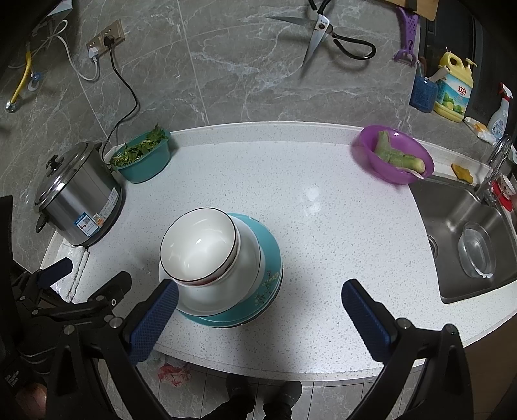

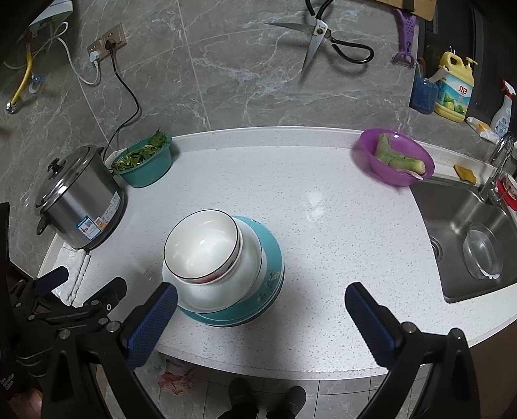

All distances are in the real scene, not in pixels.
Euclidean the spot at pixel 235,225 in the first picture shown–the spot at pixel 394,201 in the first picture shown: 14.4 inches
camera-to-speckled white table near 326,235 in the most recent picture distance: 14.2 inches
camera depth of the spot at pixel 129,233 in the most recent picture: 16.6 inches
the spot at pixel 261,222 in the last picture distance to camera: 15.6 inches
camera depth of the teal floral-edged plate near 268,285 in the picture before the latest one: 10.7 inches
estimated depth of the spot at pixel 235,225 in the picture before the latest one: 9.7 inches
